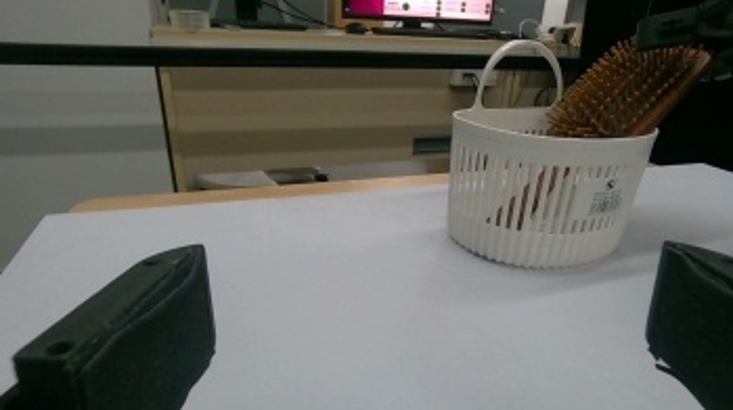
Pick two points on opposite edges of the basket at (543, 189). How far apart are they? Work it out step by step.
Actual span ≈ 14.1 cm
Opposite edges: (453, 130), (635, 192)
Apparent span = √((635 − 453)² + (192 − 130)²) = 192 px
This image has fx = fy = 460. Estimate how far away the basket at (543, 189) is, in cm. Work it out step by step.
Depth = focal length × actual span / apparent span = 460 × 14.1 / 192 = 33.8 cm
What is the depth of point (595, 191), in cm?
31.2
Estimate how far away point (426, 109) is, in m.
1.582
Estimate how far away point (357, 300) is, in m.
0.294
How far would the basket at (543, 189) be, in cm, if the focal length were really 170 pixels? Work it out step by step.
Depth = focal length × actual span / apparent span = 170 × 14.1 / 192 = 12.5 cm
